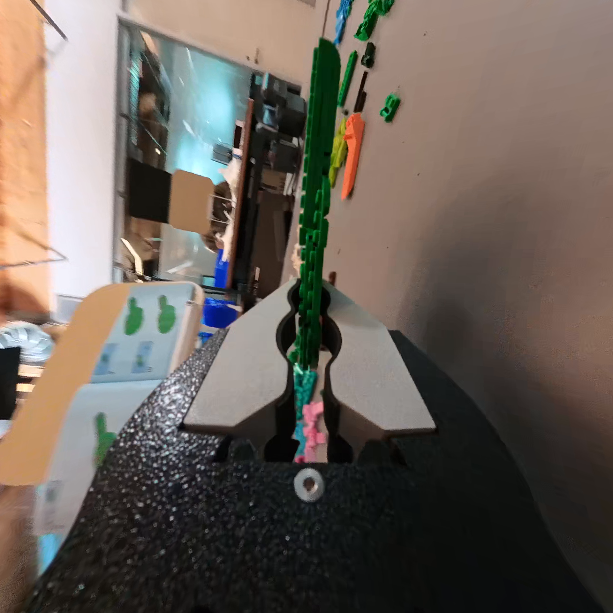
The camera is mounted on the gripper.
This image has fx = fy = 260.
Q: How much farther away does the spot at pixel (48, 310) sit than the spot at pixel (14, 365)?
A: 274.0 centimeters
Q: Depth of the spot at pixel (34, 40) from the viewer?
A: 270.9 centimeters
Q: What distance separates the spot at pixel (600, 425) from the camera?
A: 6.4 centimeters
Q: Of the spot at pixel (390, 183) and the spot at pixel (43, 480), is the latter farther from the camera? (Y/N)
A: Y
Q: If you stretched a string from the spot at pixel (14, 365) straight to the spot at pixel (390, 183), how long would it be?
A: 87.7 centimeters
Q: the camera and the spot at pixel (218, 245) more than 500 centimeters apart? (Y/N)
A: N
